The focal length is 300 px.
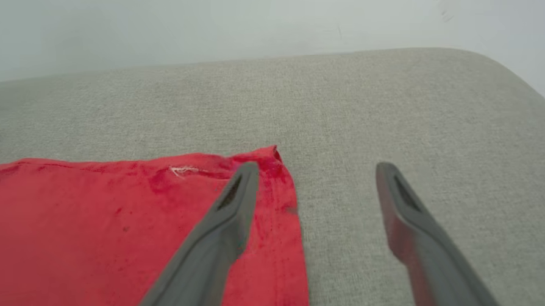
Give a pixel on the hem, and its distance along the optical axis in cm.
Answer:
[290,255], 17.0 cm

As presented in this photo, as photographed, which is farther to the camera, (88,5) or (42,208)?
(88,5)

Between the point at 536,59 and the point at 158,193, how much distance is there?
77.5 centimetres

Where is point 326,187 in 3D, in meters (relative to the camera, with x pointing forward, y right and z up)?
(0.206, 0.038, -0.024)

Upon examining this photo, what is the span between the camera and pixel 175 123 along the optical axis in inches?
11.16

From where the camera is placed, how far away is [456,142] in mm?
227

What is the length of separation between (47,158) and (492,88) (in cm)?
42.0

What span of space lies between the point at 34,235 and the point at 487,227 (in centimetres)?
28.7

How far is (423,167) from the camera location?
21.0 cm

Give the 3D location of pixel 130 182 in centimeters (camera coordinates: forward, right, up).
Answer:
(22.5, -10.0, -2.1)

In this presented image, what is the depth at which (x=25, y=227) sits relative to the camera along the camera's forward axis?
0.208 m

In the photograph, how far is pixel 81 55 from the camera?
59.2 cm

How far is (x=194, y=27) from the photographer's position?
551 millimetres

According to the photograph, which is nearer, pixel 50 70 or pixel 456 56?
pixel 456 56

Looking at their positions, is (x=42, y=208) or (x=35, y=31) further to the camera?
(x=35, y=31)

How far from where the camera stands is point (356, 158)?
0.738 feet

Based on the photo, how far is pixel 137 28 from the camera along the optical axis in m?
0.556

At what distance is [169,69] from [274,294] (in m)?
0.327
